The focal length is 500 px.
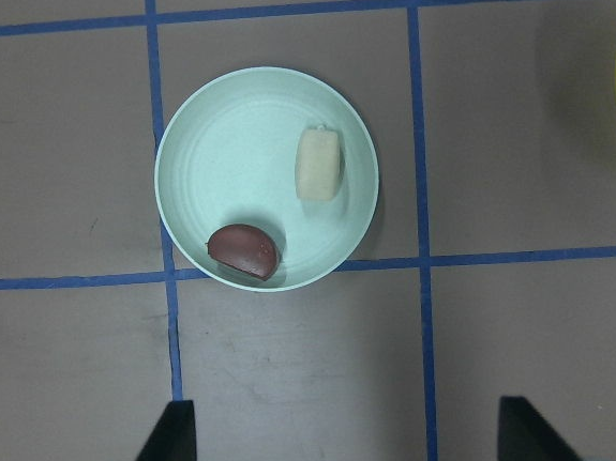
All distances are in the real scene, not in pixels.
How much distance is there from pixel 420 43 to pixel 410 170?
0.116 m

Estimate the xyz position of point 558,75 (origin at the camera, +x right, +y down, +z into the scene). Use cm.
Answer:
(22.9, -14.2, 45.2)

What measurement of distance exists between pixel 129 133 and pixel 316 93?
0.180 meters

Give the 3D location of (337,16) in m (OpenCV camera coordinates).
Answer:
(0.027, -0.197, 0.454)

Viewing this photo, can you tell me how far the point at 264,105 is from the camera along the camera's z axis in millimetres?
457

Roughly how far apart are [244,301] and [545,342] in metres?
0.286

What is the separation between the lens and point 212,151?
0.460 m

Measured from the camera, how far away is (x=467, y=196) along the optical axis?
46.0 centimetres

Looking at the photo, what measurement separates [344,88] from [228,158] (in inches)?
4.94

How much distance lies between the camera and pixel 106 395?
480 mm

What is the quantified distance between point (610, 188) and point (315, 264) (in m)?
0.281

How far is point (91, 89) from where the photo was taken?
46.3 centimetres

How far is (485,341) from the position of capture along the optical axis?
0.467 meters

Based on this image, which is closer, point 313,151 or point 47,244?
point 313,151

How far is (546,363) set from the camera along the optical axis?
1.532 ft

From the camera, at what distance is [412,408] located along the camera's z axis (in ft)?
1.549

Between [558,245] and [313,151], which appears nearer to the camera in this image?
[313,151]

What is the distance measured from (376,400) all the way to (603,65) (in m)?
0.374

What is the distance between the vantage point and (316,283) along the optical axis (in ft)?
1.537

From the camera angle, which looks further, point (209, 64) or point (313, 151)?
point (209, 64)

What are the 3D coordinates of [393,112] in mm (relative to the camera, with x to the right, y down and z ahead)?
(79, -109, 458)
